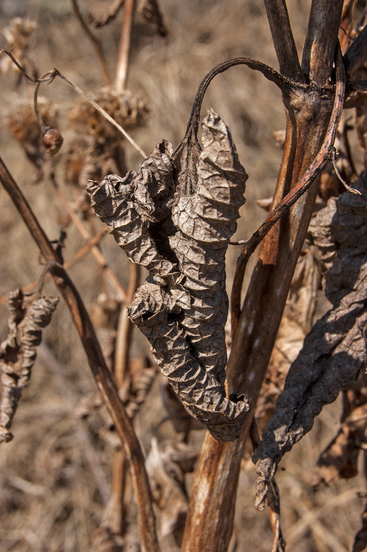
The segment joining the curved stem at column 290, row 196 and the dry plant debris at column 182, row 263 has a length of 1.4 inches.
The true length of the dry plant debris at column 182, row 263, not its pixel size, is 3.2 inches.
The real-world width of the thick brown stalk at column 266, row 297 is close to 0.5 inches.
In the depth comparison of the thick brown stalk at column 266, row 297 and the dry plant debris at column 182, row 263, the closer one is the dry plant debris.
